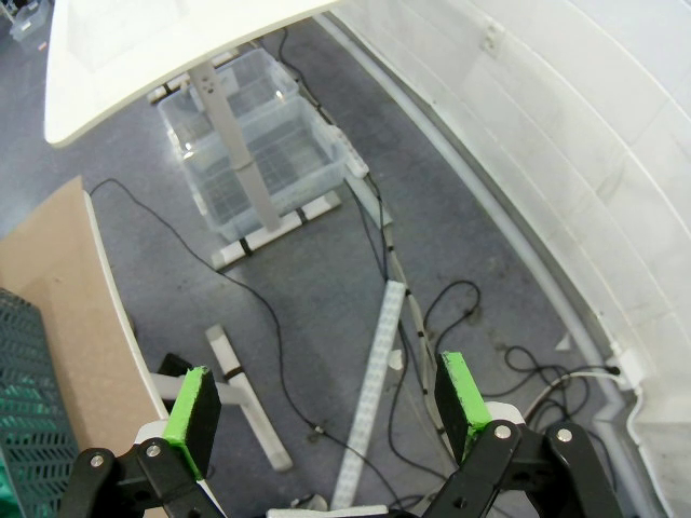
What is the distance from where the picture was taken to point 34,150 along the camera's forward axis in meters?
1.642

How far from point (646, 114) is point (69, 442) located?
1100mm

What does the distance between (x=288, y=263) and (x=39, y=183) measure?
4.789 feet

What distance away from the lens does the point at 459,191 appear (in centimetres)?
138.2

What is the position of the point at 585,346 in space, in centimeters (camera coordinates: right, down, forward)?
(82.2, 26.7, 114.8)

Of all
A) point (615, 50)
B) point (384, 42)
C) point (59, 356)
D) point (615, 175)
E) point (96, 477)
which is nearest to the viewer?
point (96, 477)

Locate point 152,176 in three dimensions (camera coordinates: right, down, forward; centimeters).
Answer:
(-81.3, -39.1, 150.5)

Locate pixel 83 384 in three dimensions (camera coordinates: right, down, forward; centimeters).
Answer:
(-29.0, 12.9, 35.7)

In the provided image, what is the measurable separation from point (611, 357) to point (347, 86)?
1.479m

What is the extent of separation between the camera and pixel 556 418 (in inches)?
43.10

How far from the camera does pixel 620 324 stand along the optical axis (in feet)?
3.273

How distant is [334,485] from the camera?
108.3 cm

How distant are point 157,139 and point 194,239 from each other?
57.8 centimetres

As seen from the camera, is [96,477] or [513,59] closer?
[96,477]

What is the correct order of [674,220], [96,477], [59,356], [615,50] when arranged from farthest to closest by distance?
[674,220] → [615,50] → [59,356] → [96,477]

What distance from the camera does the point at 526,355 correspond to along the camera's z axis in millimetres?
1176

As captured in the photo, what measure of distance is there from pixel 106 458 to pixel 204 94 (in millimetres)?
768

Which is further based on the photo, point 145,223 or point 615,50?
point 145,223

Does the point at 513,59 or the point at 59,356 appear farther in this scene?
the point at 513,59

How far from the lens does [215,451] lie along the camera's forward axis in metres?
1.136

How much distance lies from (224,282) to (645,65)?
136.6cm

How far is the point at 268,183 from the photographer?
4.736 feet

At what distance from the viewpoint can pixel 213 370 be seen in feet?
4.029
